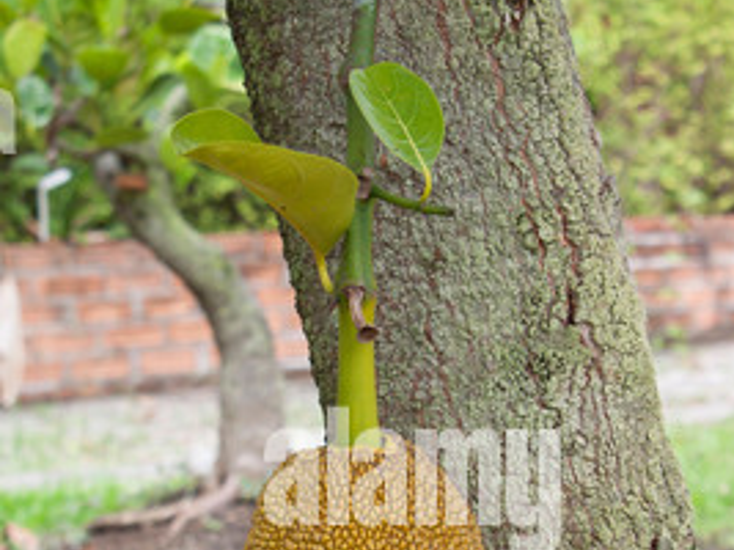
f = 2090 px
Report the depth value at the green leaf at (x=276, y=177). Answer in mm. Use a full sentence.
Looking through the camera, the green leaf at (x=276, y=177) is about 1541 mm away.
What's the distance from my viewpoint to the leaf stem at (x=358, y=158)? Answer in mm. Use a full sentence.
The range from the camera to the leaf stem at (x=358, y=158) is 1597 mm.
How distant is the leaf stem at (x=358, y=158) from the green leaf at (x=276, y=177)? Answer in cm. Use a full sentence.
In the real scene, the green leaf at (x=276, y=177) and the leaf stem at (x=358, y=158) are separated by 8 cm, point to point.
